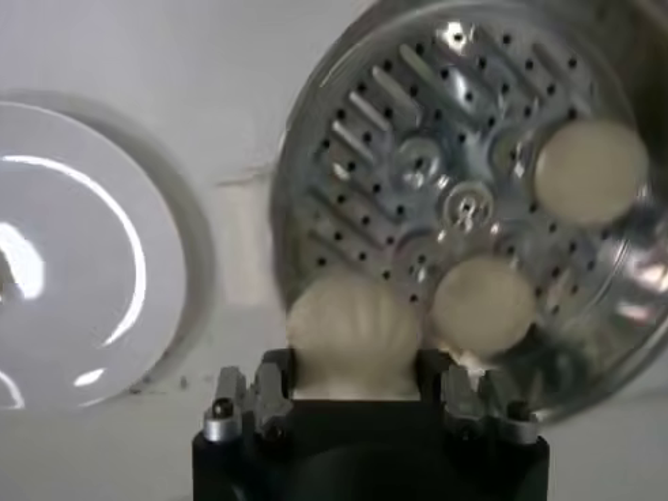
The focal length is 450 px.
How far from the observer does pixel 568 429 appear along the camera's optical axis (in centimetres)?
56.4

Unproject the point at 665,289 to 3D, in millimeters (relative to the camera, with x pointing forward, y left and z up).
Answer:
(312, -235, -27)

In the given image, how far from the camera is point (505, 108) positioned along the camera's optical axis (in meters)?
0.33

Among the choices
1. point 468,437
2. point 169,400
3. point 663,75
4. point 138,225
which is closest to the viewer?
point 468,437

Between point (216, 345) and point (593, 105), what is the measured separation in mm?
428

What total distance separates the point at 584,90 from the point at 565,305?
0.554 feet

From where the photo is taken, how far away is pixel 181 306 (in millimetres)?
459

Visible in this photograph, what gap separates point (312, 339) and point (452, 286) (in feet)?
0.48

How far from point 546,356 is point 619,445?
1.168 feet

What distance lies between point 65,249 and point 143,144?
137mm

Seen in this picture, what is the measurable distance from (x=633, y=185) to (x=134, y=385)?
52.6cm

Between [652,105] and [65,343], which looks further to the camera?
[65,343]

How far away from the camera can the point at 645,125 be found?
327mm

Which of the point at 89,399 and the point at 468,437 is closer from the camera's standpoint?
the point at 468,437

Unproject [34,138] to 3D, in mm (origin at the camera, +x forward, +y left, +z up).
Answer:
(421, 285, 107)

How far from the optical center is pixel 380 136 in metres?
0.32

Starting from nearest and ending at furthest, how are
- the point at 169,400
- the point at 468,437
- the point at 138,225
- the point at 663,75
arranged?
the point at 468,437, the point at 663,75, the point at 138,225, the point at 169,400

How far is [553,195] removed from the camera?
0.33 m

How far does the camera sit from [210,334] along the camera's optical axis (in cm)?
49.9

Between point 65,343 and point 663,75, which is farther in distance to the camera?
point 65,343

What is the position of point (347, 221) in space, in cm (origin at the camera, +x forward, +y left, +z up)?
(33.6, -1.0, 2.2)

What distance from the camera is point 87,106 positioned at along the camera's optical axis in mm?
431

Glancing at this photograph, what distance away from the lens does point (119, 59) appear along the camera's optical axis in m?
0.42
